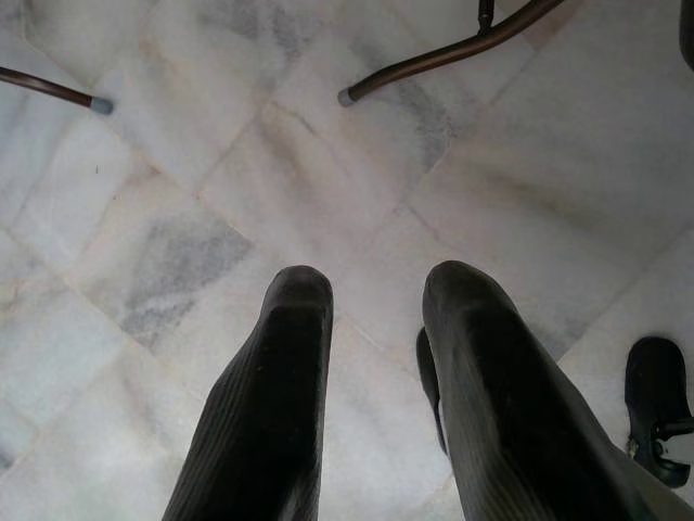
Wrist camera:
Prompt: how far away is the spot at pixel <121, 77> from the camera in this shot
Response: 75.2 cm

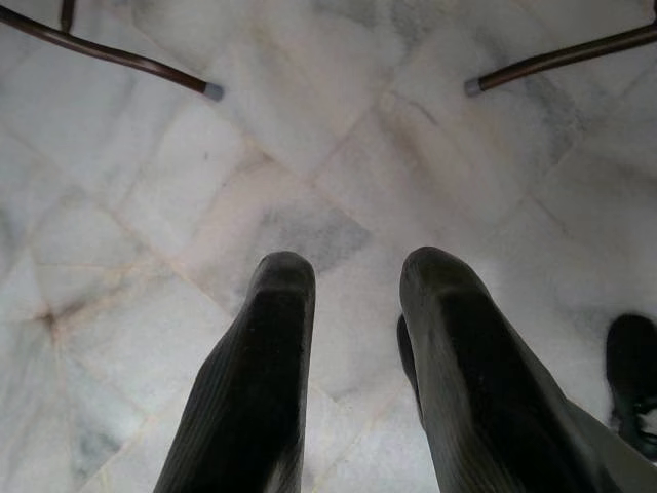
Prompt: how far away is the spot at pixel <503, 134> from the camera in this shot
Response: 63.8 cm

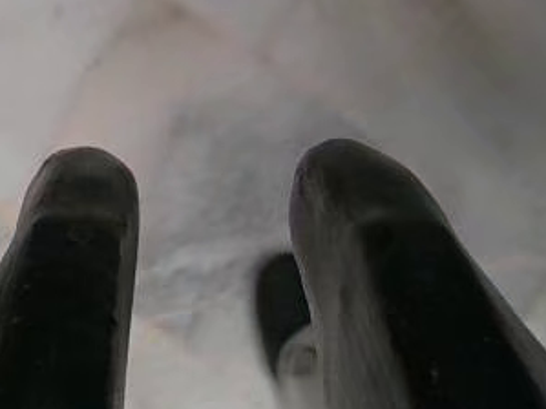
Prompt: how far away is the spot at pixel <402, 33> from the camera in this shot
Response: 65.8 cm

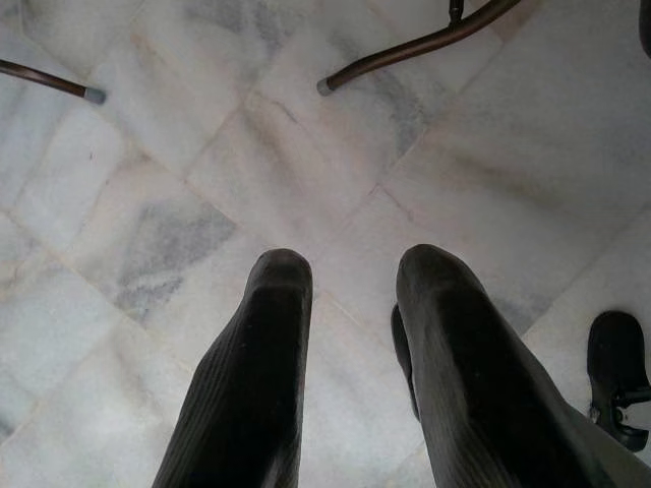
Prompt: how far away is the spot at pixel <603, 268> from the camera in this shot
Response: 61.5 cm

